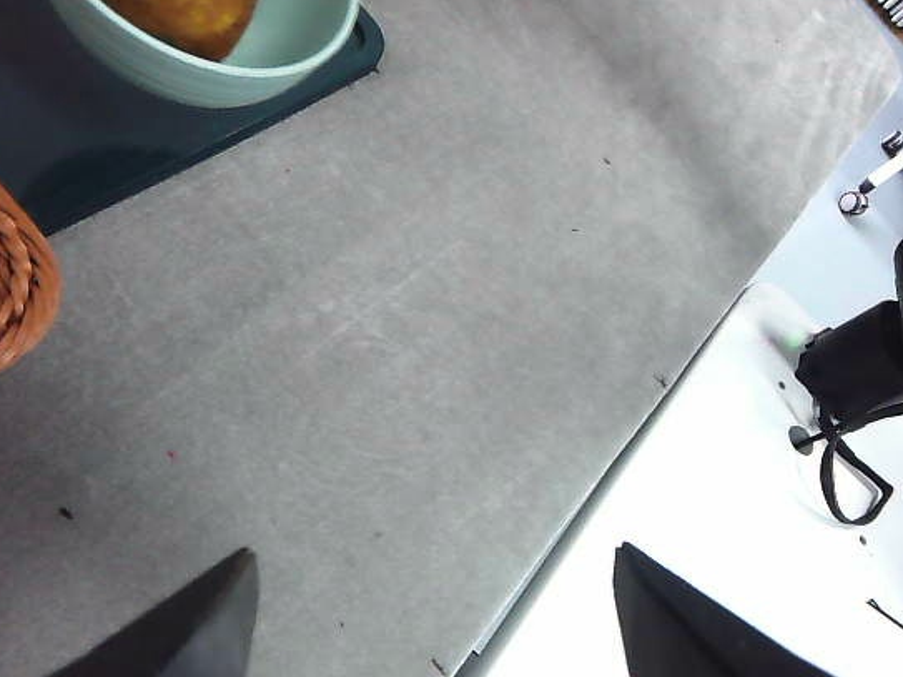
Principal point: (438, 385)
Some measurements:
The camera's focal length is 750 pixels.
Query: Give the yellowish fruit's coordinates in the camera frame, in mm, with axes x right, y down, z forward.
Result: [-101, -150, 304]
